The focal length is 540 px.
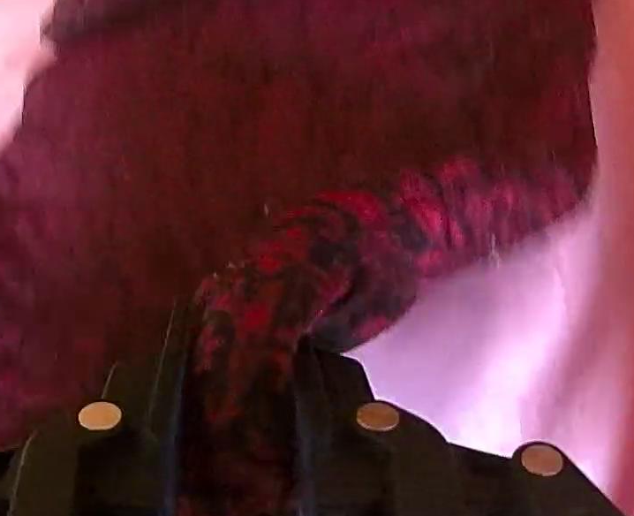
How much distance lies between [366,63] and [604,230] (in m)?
0.133

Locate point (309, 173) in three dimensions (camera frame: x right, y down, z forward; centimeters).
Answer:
(-0.3, -3.6, 23.1)

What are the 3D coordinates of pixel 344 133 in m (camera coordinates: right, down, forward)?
(0.013, -0.054, 0.233)

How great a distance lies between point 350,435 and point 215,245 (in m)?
0.162

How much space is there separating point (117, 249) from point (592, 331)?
215 mm

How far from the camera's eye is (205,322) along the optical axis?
108mm

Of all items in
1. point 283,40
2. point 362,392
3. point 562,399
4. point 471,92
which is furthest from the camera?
point 283,40

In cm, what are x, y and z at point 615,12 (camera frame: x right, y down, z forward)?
(14.9, -10.9, 21.3)

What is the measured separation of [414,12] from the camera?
0.247 metres

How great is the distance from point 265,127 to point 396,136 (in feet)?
0.216

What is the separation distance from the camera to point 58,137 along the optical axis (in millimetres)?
305

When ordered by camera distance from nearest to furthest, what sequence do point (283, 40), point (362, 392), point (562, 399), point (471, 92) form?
point (362, 392), point (562, 399), point (471, 92), point (283, 40)

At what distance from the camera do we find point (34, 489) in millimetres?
61

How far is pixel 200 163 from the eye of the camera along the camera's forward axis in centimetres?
25.6

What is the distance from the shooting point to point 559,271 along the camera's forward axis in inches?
7.27

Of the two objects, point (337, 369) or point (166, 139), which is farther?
point (166, 139)

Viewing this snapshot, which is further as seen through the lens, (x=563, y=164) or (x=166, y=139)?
(x=166, y=139)

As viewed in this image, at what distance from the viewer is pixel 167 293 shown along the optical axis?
0.765ft

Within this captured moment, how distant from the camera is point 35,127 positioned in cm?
31.9

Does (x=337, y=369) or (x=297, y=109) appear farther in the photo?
(x=297, y=109)

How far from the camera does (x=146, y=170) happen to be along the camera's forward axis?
0.269 meters

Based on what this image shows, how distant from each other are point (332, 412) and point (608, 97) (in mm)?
189

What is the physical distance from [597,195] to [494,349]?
0.236ft
